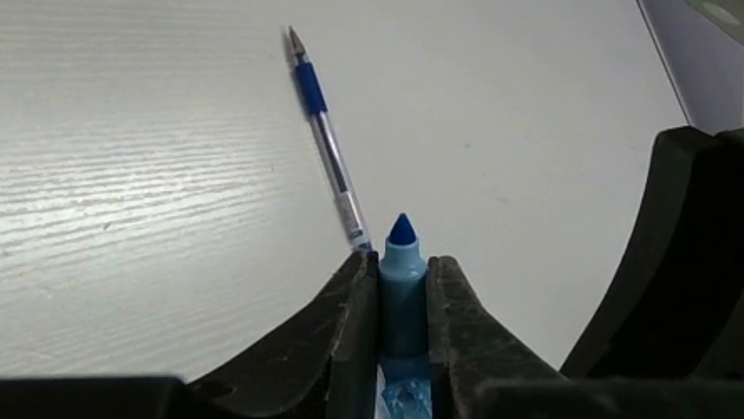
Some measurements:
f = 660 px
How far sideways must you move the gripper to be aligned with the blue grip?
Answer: 2.5 inches to the left.
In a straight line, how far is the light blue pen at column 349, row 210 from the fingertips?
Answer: 8.1 inches.
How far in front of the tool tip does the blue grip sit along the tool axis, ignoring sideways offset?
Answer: 7.8 inches.
